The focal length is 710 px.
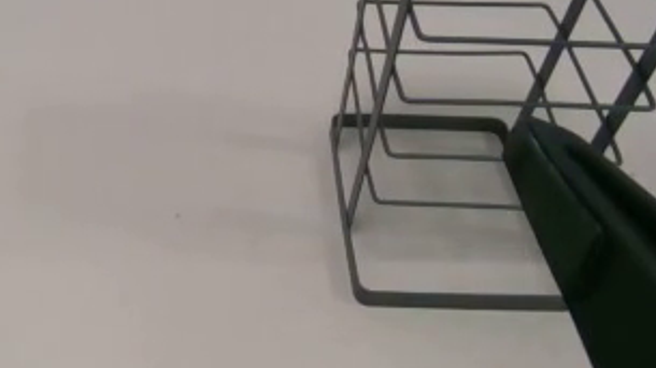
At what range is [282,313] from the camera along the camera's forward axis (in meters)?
0.366

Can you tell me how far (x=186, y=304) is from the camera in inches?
14.14

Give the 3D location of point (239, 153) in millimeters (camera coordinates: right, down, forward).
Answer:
(-58, -20, 452)

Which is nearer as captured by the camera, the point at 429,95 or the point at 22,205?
the point at 22,205

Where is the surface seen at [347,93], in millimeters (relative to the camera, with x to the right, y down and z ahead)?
(11, -59, 468)

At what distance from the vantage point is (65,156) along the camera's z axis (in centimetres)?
42.9

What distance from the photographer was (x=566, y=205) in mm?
116

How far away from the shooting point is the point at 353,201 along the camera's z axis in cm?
38.9

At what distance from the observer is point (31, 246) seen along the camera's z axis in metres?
0.371

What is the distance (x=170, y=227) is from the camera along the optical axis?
0.397 metres

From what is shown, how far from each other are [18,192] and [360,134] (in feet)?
0.732

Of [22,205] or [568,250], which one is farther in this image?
[22,205]

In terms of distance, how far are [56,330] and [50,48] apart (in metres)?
0.264

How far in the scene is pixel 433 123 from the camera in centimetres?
48.7

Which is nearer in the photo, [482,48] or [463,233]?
[463,233]

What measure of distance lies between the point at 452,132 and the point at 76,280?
0.870 feet

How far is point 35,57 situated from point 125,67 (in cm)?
7.1

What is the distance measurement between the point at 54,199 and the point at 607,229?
35.4 centimetres

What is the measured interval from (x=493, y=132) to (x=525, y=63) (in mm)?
103

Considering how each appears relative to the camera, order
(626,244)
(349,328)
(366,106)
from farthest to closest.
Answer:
(366,106), (349,328), (626,244)

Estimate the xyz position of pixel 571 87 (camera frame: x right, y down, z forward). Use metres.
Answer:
(0.174, -0.071, 0.559)

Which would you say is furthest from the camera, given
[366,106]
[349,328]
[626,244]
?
[366,106]

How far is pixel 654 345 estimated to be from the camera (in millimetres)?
98
